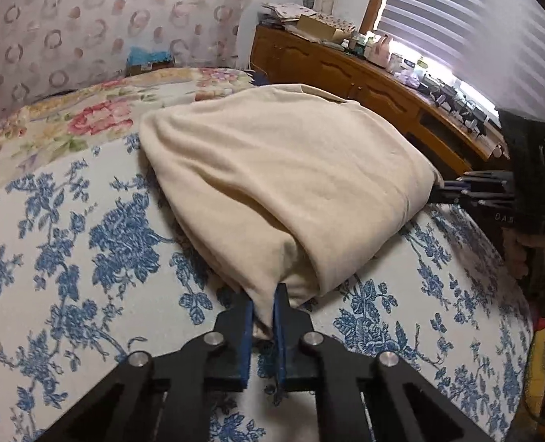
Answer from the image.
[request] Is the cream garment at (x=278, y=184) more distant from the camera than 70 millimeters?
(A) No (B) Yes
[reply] B
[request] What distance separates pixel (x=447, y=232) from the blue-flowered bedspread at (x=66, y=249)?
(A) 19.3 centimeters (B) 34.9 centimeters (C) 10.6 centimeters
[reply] B
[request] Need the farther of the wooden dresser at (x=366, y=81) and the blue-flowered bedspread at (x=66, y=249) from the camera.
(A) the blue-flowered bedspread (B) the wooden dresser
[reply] B
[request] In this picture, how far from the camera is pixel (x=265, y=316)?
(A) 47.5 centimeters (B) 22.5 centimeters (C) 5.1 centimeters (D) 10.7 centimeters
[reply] D
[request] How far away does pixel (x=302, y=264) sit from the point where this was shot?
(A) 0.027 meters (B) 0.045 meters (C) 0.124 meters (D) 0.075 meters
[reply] C
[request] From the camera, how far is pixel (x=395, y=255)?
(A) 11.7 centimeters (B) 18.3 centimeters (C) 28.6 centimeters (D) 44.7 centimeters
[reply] B
